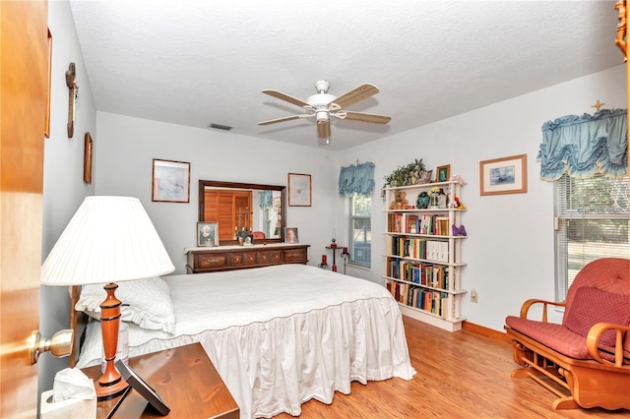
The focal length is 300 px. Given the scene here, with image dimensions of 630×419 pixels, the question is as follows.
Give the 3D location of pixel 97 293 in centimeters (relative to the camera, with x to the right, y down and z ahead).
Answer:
(-105, 41, 146)

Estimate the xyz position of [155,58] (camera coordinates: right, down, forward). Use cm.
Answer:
(-124, -118, 235)

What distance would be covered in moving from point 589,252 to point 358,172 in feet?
10.1

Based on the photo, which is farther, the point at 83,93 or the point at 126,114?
the point at 126,114

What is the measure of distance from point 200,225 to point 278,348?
2586 mm

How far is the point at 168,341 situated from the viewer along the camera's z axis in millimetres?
1648

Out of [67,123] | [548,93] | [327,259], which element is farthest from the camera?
[327,259]

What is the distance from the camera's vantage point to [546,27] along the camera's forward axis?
1.98 m

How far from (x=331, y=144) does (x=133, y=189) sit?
116 inches

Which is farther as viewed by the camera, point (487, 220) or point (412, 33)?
point (487, 220)

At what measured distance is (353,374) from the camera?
2.31m

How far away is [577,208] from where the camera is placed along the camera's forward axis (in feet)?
9.07

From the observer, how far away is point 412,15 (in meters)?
1.85

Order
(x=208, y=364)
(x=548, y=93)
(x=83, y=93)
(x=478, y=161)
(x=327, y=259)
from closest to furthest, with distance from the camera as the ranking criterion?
(x=208, y=364), (x=83, y=93), (x=548, y=93), (x=478, y=161), (x=327, y=259)

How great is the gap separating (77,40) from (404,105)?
289 centimetres

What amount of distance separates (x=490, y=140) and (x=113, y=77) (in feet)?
12.6

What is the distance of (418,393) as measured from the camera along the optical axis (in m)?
2.24

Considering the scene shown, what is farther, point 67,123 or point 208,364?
point 67,123

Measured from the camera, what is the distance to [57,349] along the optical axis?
582 millimetres

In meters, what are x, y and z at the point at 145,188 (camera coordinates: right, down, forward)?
(-2.15, -0.27, 3.83)

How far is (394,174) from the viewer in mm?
4371

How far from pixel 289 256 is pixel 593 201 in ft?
11.2

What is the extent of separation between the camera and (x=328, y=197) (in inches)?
215
